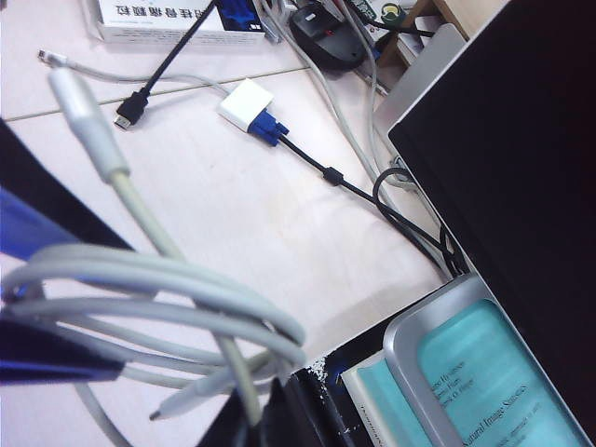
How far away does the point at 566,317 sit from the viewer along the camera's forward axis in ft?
0.790

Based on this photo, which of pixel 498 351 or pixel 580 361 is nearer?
pixel 580 361

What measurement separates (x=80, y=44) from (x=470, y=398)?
0.509 metres

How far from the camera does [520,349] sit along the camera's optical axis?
1.204ft

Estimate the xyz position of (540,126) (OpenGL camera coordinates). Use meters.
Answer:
(0.120, 0.048, -0.215)

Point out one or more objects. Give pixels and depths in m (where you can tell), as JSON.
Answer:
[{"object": "adapter", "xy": [247, 103], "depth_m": 0.485}, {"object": "black mouse", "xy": [326, 43], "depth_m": 0.550}, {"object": "HDMI plug", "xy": [132, 107], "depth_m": 0.430}, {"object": "coiled cable", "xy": [168, 298]}]

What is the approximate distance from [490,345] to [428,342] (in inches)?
2.43

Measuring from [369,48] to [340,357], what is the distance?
0.409m

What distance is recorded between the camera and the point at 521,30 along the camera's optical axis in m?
0.206

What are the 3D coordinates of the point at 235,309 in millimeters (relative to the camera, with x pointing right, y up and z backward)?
(-13, -17, -82)

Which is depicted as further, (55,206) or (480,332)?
(480,332)

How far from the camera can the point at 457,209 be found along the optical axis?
278 millimetres

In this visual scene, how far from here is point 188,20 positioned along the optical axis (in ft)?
1.625

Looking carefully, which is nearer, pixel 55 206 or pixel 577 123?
pixel 55 206

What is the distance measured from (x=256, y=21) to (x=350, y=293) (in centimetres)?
35.7

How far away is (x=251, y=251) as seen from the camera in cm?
42.6

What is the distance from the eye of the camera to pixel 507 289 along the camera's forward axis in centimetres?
26.8

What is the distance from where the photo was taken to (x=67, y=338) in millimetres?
85
